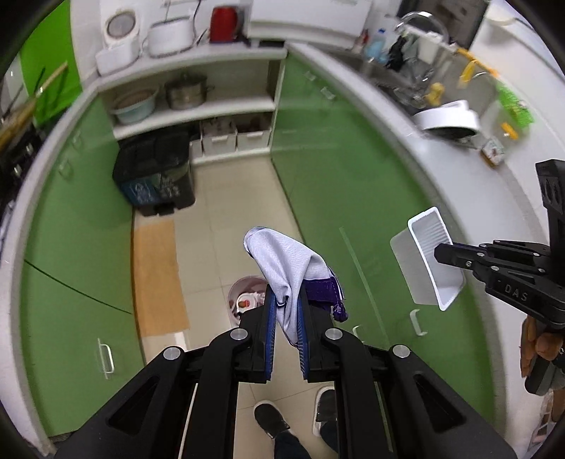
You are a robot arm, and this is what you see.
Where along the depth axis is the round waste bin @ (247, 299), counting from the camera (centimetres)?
Its depth is about 93.5 centimetres.
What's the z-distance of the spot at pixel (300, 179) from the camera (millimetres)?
The spot at pixel (300, 179) sits about 993 millimetres away.
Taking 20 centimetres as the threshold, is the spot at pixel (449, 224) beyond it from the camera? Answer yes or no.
yes
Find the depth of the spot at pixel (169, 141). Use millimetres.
The camera is 896 millimetres from the spot at pixel (169, 141).
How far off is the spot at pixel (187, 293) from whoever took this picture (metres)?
Close to 0.950 metres.
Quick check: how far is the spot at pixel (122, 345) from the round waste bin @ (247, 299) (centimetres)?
The distance is about 60.3 centimetres.
